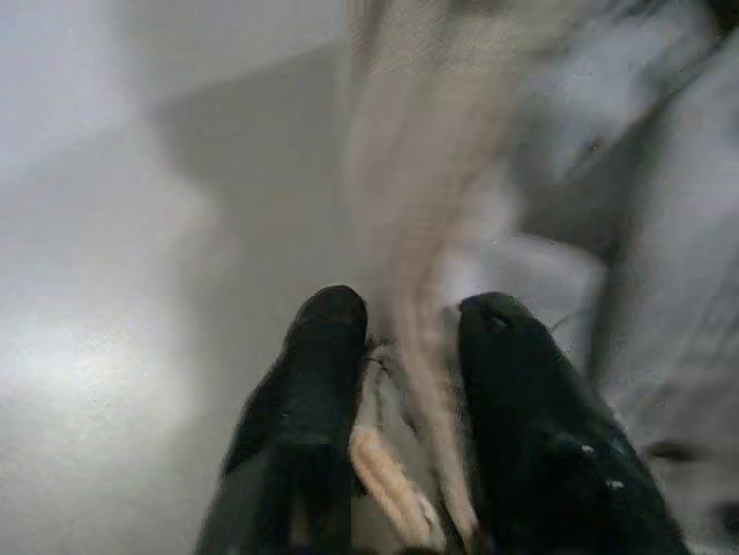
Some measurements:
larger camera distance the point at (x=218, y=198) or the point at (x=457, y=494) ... The point at (x=218, y=198).
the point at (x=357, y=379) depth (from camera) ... 69 millimeters.
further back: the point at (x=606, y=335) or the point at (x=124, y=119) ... The point at (x=124, y=119).
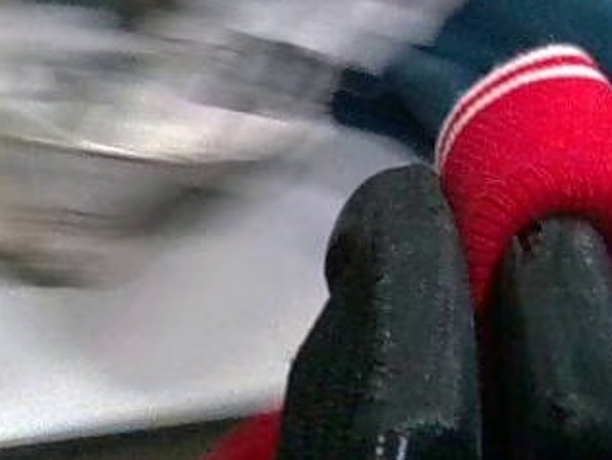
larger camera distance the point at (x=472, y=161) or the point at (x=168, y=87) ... The point at (x=168, y=87).
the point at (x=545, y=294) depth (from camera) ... 66 millimeters.
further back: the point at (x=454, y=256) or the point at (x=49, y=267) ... The point at (x=49, y=267).
